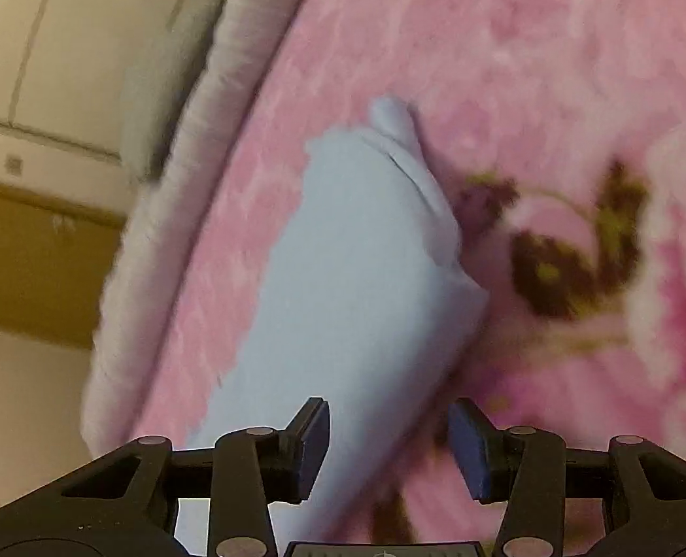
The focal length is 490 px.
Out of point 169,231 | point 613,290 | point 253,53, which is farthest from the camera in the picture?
point 169,231

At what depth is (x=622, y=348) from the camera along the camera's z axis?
5.07 inches

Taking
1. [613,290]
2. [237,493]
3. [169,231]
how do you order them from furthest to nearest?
[169,231] > [613,290] > [237,493]

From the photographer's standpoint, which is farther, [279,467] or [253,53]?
[253,53]

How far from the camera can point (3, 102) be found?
5.763ft

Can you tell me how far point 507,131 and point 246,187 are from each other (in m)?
0.54

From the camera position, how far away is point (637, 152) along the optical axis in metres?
0.14

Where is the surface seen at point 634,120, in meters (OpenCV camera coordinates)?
(0.100, -0.056, 0.141)

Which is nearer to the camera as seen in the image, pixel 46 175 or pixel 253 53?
pixel 253 53

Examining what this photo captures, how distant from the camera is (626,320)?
130 mm

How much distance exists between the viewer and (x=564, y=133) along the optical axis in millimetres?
172

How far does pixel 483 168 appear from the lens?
214mm

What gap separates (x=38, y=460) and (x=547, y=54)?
7.753 feet

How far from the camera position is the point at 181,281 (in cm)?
94.6

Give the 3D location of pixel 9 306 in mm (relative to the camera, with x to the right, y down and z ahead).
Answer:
(-1795, 129, 2154)

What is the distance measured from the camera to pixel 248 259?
0.60 m

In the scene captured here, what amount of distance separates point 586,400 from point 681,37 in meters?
0.13

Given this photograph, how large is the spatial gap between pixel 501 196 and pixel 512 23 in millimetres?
111

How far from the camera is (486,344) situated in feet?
0.60

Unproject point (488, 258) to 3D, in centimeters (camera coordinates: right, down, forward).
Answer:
(6.0, -0.8, 19.4)

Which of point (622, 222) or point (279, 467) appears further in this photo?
point (622, 222)

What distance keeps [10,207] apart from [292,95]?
2.04 metres

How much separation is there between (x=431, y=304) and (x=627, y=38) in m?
0.13
